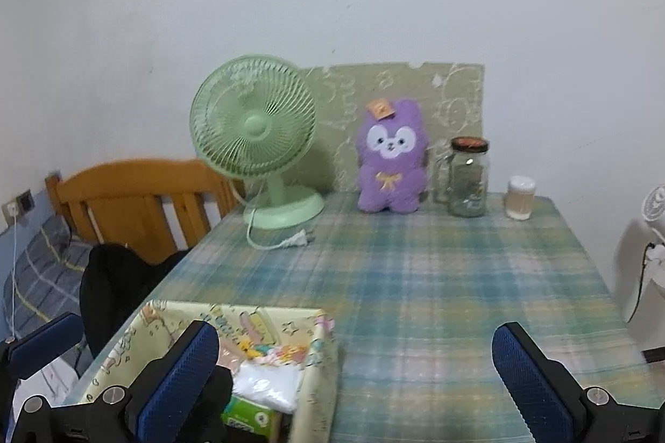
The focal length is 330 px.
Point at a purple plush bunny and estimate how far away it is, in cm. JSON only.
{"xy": [391, 145], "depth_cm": 60.5}
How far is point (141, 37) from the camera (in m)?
0.627
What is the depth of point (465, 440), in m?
0.245
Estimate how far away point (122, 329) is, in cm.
39.0
